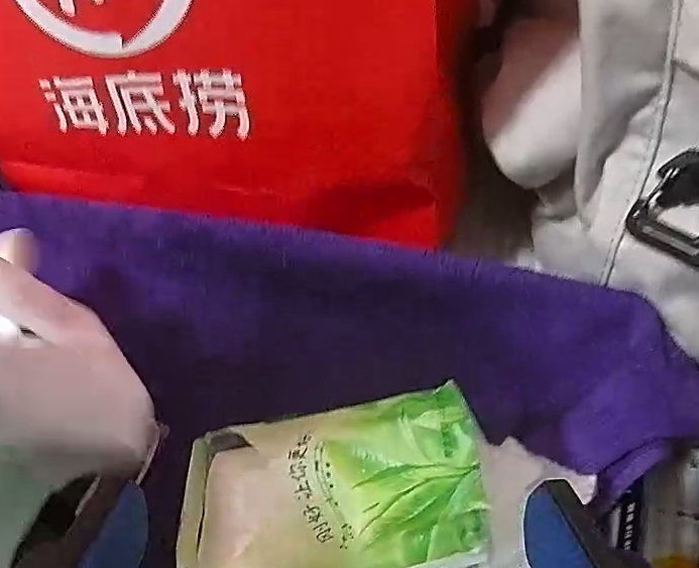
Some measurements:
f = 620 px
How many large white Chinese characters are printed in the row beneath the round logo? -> Three characters
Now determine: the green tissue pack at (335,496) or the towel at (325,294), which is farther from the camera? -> The towel is the farther one.
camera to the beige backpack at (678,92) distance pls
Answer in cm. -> Looks like 17.8 centimetres.
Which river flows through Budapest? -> The Danube flows through Budapest.
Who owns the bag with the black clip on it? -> The photo can't tell us who owns it.
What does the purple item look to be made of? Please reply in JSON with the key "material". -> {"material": "fabric"}
